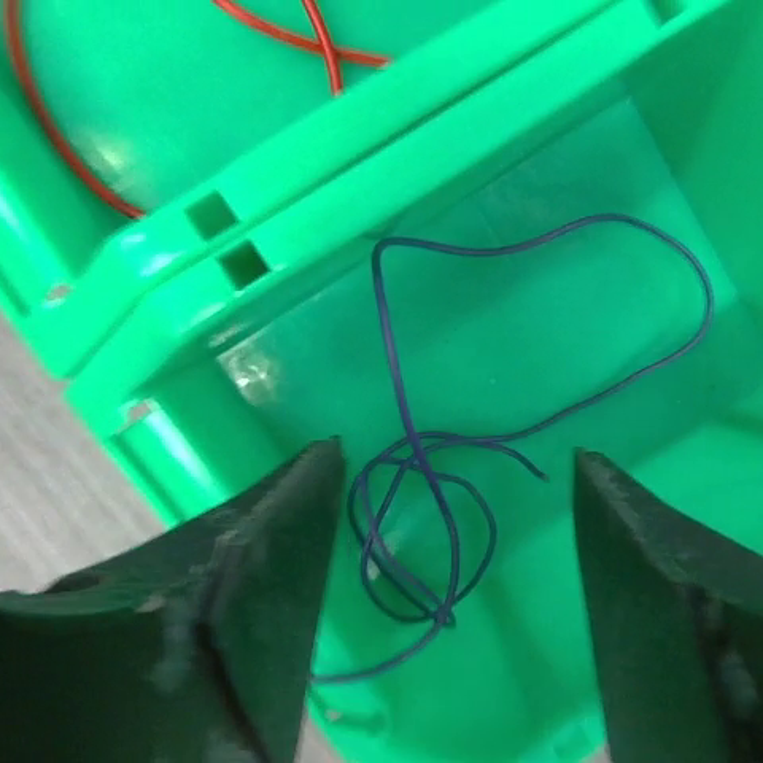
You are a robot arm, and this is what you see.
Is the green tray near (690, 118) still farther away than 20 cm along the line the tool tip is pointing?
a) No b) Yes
a
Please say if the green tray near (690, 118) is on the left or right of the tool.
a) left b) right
b
